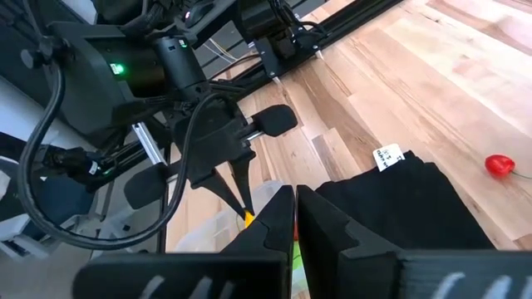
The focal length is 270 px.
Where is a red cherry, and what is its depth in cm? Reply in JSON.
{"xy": [499, 163], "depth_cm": 28.8}
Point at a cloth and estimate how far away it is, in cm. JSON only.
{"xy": [401, 200], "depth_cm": 32.2}
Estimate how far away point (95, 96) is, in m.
0.18
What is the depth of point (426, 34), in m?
0.48
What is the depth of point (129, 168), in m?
0.71
